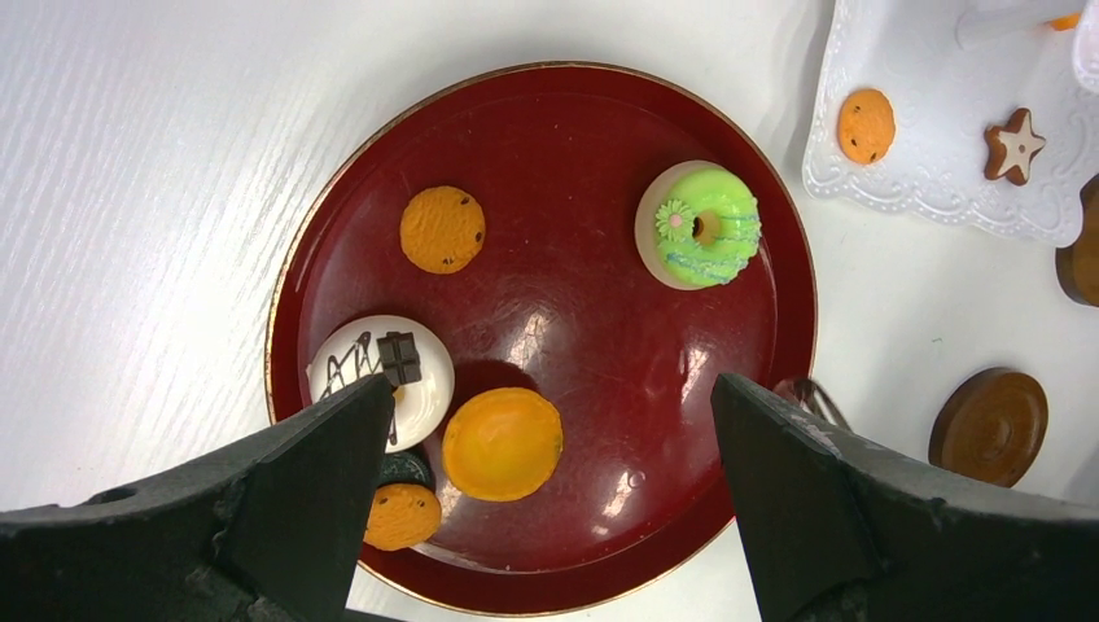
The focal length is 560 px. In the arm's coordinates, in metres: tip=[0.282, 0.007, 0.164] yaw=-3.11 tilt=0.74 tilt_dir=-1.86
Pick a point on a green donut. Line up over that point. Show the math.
Green donut: pixel (712, 201)
Where the gripper would land: (472, 295)
Offset right in the image ≈ 0.122 m
Offset up in the image ≈ 0.048 m
Image right, in the arm's axes = (cos(yaw), sin(yaw)) = (cos(-3.11), sin(-3.11)) = (-1.000, -0.032)
Image up, in the arm's axes = (-sin(yaw), cos(yaw)) = (0.032, -1.000)
Move = offset right × image right + offset up × image up = 0.122 × (-1.000, -0.032) + 0.048 × (0.032, -1.000) = (-0.120, -0.052) m
Goal = tip + move = (0.282, 0.007) + (-0.120, -0.052) = (0.162, -0.045) m
Distance to move = √((-0.120)² + (-0.052)²) = 0.131 m
Lined up to begin with (within 0.02 m)? 0.131 ≥ 0.02, so no
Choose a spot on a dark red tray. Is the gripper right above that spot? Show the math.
Dark red tray: pixel (555, 135)
Where the gripper would land: (472, 295)
Offset right in the image ≈ 0.046 m
Offset up in the image ≈ 0.082 m
Image right, in the arm's axes = (cos(yaw), sin(yaw)) = (cos(-3.11), sin(-3.11)) = (-1.000, -0.032)
Image up, in the arm's axes = (-sin(yaw), cos(yaw)) = (0.032, -1.000)
Move = offset right × image right + offset up × image up = 0.046 × (-1.000, -0.032) + 0.082 × (0.032, -1.000) = (-0.043, -0.083) m
Goal = tip + move = (0.282, 0.007) + (-0.043, -0.083) = (0.239, -0.076) m
Distance to move = √((-0.043)² + (-0.083)²) = 0.093 m
Lined up (within 0.02 m)? 0.093 ≥ 0.02, so no
